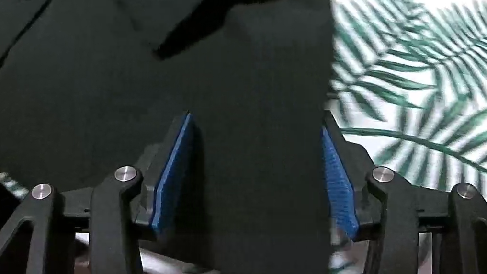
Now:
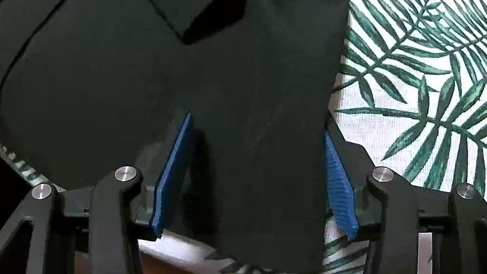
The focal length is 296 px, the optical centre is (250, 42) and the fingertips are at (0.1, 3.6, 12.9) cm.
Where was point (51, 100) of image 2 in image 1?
[29, 112]
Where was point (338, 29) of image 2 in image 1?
[317, 42]
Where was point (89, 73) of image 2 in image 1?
[65, 85]
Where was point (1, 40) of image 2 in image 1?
out of view
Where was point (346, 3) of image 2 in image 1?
[326, 15]
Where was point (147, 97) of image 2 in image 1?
[126, 111]
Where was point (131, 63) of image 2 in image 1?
[105, 76]
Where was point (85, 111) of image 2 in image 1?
[61, 125]
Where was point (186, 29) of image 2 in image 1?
[161, 44]
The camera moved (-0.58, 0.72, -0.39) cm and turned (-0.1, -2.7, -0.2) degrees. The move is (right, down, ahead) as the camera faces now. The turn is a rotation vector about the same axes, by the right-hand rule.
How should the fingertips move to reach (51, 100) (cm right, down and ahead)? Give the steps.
In image 1: (29, 112)
Lens distortion: too large to triangulate
Depth by eye ~ 14.3 cm
Right of the camera ~ -11.7 cm
Down from the camera ~ 3.4 cm
From the fingertips = (right, down, depth) - fingertips = (-11.7, 3.4, 14.3) - (0.1, 3.6, 12.9) = (-11.8, -0.2, 1.4) cm
Between the fingers? no
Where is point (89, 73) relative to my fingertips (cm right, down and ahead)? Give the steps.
In image 1: (65, 85)
Lens distortion: too large to triangulate
Depth by eye ~ 15.1 cm
Right of the camera ~ -9.2 cm
Down from the camera ~ 1.7 cm
From the fingertips = (right, down, depth) - fingertips = (-9.2, 1.7, 15.1) - (0.1, 3.6, 12.9) = (-9.3, -1.9, 2.2) cm
Between the fingers? no
